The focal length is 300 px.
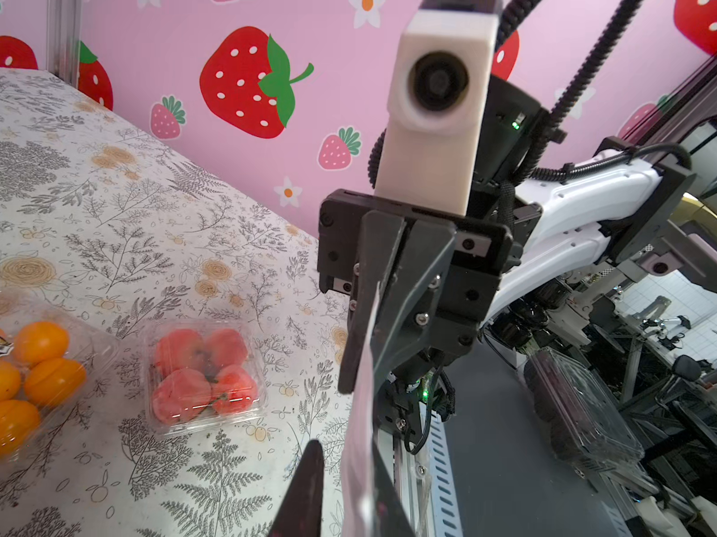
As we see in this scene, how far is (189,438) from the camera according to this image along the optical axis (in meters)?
0.241

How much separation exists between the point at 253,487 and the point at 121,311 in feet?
0.673

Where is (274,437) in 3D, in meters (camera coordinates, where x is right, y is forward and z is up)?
(-0.081, 0.279, -0.152)

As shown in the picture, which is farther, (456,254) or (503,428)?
(503,428)

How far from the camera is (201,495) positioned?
21.8cm

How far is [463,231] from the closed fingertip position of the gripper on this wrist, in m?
0.102

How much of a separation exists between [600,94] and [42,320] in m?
0.783

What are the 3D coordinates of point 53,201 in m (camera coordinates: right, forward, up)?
(-0.361, 0.341, 0.074)

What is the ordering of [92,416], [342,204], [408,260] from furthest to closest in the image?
[92,416], [342,204], [408,260]

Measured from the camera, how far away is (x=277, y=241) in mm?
537

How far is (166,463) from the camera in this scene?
0.723ft

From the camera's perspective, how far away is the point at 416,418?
0.379 meters

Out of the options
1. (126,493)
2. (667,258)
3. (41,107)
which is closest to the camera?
(126,493)

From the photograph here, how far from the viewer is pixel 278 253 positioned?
511 mm

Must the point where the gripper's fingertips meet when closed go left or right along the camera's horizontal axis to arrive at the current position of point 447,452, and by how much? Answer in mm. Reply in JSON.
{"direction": "right", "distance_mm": 116}

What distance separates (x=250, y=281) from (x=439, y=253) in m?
0.351

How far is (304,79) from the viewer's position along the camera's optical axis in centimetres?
55.3

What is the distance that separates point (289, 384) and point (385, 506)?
11.48 inches

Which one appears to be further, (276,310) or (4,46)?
(4,46)

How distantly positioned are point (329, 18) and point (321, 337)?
0.490 m

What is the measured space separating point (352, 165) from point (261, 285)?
0.307 meters

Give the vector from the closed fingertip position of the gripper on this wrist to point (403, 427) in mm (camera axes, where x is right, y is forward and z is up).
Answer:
(56, 261, -124)

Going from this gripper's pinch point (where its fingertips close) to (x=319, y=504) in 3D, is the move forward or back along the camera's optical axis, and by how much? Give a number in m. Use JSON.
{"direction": "back", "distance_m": 0.025}

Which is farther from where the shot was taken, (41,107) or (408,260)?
(41,107)

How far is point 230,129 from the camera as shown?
1.980ft

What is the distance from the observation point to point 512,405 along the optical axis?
21.49 inches

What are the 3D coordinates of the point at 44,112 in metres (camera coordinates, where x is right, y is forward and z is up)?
(-0.488, 0.451, 0.227)
